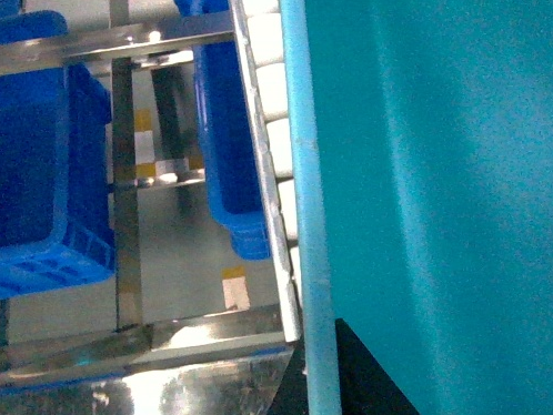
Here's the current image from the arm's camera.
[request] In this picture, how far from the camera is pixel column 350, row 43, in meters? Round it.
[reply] The distance from the camera to pixel column 350, row 43 is 0.18 m.
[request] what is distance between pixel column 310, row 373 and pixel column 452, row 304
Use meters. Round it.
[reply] distance from pixel column 310, row 373 to pixel column 452, row 304 is roughly 0.10 m
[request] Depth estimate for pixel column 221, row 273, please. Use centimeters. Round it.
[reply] Measured from the camera, pixel column 221, row 273 is 84 cm away.
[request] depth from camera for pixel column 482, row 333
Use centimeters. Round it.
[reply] The range from the camera to pixel column 482, row 333 is 15 cm.
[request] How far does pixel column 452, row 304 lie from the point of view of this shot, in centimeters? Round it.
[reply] The range from the camera to pixel column 452, row 304 is 16 cm.
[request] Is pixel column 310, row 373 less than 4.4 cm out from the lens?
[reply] No
